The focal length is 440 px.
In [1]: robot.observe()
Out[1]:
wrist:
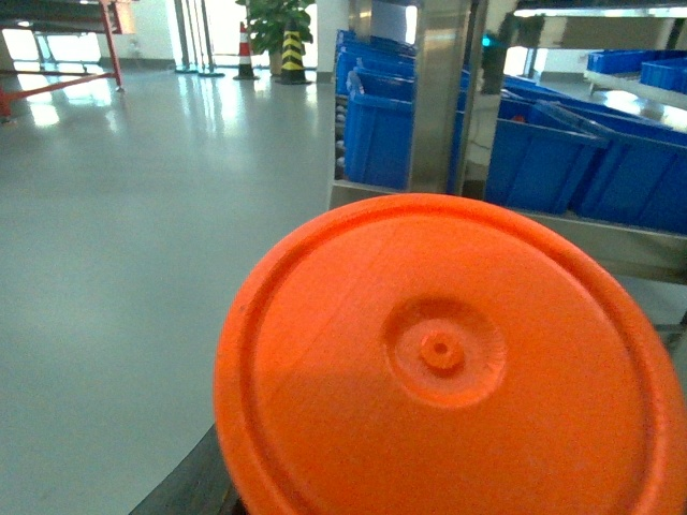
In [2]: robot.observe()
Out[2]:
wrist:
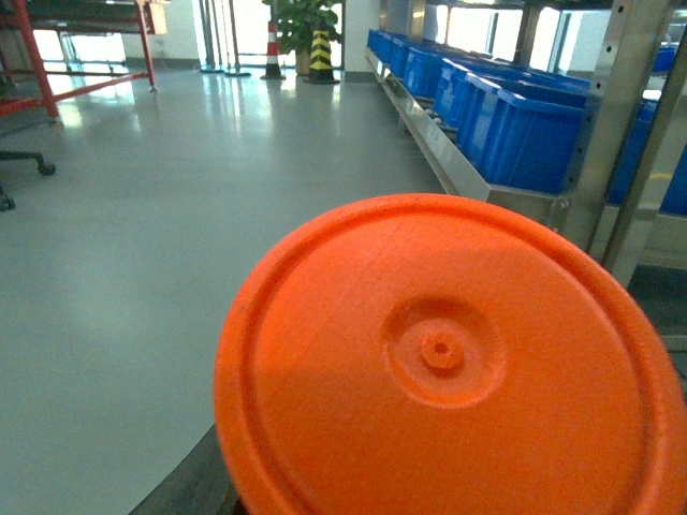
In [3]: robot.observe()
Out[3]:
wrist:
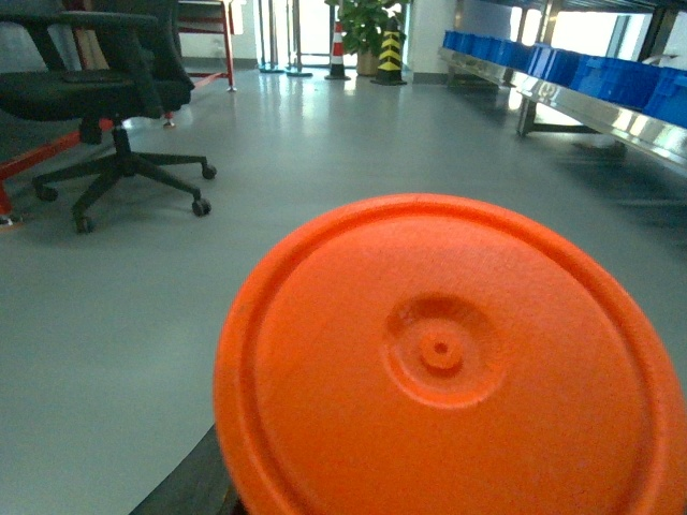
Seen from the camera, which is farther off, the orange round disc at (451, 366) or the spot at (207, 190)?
the spot at (207, 190)
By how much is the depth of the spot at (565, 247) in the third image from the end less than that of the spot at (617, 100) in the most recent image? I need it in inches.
60.9 inches
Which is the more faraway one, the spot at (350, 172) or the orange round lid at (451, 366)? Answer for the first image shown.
the spot at (350, 172)
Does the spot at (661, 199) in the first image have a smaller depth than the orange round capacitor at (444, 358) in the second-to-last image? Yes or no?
no
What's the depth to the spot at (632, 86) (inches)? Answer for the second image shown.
25.1 inches
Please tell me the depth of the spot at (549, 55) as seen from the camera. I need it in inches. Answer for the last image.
81.4 inches
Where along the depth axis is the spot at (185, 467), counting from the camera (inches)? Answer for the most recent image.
3.0 inches
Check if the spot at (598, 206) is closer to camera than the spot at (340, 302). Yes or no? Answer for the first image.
no
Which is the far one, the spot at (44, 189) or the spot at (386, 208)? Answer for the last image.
the spot at (44, 189)
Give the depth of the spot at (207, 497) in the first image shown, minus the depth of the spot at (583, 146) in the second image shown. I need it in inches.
-24.9 inches
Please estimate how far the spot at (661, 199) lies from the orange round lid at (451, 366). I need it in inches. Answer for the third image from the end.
40.7 inches
